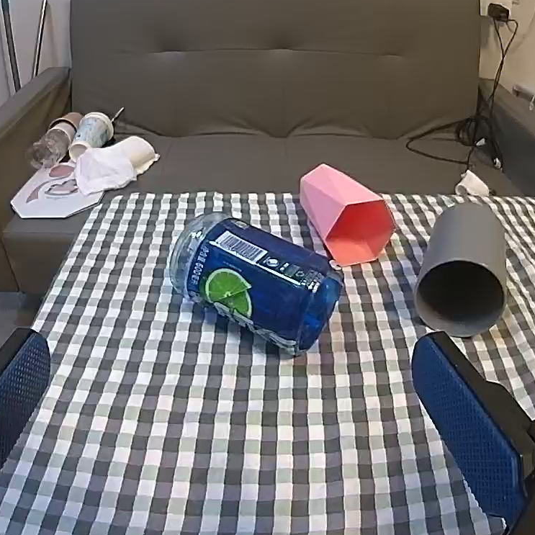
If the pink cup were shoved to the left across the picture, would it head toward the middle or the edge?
the middle
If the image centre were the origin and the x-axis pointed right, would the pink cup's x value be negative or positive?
positive
